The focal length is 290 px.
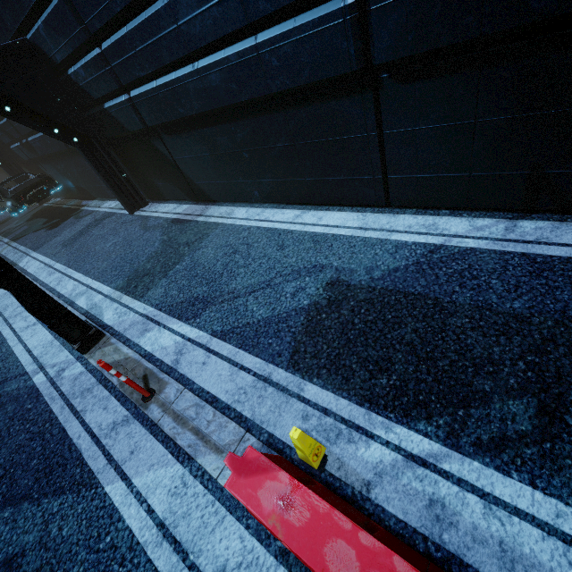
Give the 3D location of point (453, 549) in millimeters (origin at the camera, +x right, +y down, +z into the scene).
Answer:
(1287, 2022, 2197)

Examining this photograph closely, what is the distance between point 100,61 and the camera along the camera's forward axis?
6535mm

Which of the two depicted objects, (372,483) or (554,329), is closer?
(372,483)

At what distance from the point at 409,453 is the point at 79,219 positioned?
47.8ft

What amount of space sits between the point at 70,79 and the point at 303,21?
293 inches

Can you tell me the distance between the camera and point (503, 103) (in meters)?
3.51

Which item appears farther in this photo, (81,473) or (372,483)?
(81,473)

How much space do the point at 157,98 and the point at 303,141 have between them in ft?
12.0

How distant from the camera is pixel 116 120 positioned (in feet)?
25.8

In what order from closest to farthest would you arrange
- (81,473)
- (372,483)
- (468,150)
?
(372,483), (81,473), (468,150)

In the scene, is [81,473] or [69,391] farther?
[69,391]

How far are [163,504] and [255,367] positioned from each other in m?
1.75

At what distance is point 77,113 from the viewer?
27.6 feet

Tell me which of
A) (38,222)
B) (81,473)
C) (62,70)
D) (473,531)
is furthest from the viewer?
(38,222)

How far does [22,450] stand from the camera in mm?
4285

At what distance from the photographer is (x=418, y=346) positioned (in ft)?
11.1

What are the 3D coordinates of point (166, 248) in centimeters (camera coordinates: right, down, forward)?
(-313, -100, 750)

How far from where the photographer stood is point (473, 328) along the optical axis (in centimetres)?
331

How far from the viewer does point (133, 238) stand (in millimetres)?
8742

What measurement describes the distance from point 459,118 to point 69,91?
1006 centimetres

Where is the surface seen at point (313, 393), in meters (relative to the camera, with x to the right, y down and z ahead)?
(0.32, 1.28, 3.40)

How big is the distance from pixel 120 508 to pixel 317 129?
20.1ft

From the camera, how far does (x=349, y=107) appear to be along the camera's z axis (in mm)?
4527
